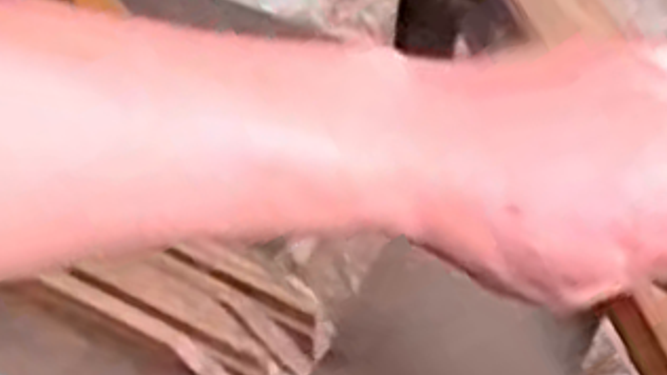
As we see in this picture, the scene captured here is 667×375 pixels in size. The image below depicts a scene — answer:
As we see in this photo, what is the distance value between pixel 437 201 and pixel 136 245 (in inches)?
3.46

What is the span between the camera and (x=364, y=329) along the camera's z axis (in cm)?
63.0

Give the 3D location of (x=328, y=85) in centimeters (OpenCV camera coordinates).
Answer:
(-0.1, -2.8, 40.8)

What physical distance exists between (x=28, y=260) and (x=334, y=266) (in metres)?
0.41

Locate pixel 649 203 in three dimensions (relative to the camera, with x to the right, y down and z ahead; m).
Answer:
(0.095, 0.005, 0.432)

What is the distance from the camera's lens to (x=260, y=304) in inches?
24.43

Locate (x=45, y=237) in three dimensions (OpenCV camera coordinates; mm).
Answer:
(-74, 13, 384)

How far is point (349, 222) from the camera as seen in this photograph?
418 mm

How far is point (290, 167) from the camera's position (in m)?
0.40

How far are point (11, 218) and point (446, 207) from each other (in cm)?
12.4

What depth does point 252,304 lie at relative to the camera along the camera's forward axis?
24.38 inches

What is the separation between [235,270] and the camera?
62.3cm

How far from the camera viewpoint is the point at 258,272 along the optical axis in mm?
625

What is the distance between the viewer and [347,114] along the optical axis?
0.41m

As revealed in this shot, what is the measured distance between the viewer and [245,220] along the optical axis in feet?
1.33
